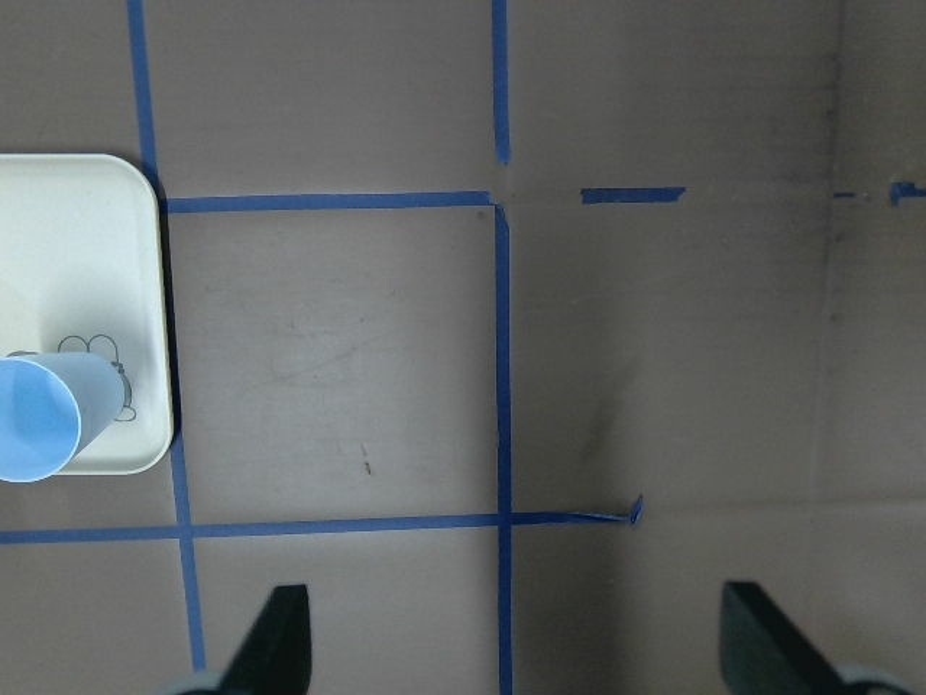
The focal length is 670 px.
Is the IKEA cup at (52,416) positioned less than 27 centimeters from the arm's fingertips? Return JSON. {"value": false}
